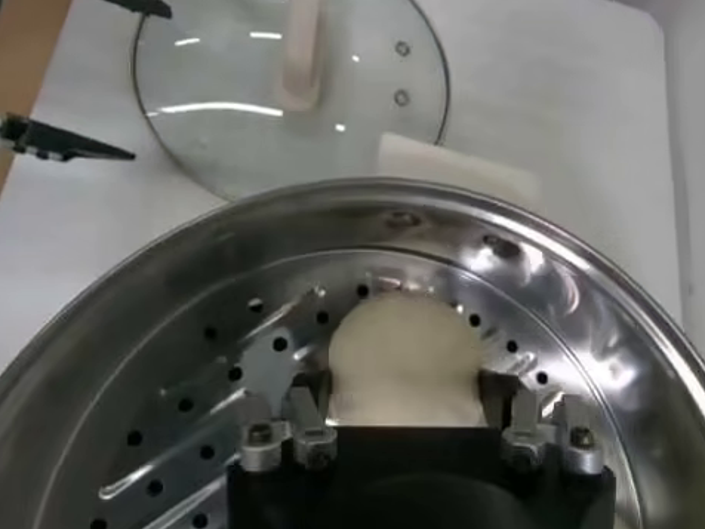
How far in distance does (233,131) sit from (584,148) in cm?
33.7

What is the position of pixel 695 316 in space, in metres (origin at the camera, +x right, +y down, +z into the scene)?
(0.321, 0.049, 0.432)

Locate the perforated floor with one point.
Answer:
(185,420)

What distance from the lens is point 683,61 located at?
0.503m

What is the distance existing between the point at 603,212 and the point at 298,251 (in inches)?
13.55

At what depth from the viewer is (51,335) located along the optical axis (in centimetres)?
19.2

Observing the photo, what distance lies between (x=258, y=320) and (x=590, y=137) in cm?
39.9

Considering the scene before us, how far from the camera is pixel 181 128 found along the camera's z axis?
0.418 metres

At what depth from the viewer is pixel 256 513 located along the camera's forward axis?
0.128 metres

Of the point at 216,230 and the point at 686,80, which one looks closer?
the point at 216,230

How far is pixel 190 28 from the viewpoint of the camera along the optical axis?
44.5cm

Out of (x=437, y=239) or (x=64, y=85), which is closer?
(x=437, y=239)

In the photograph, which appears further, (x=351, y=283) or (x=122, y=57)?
(x=122, y=57)

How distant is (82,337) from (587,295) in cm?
22.8

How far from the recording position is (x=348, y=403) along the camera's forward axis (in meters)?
0.222

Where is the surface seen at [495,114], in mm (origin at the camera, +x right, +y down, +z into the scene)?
(140, -146, 465)

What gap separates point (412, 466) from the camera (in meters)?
0.146

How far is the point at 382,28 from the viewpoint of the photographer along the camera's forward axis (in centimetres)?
47.1
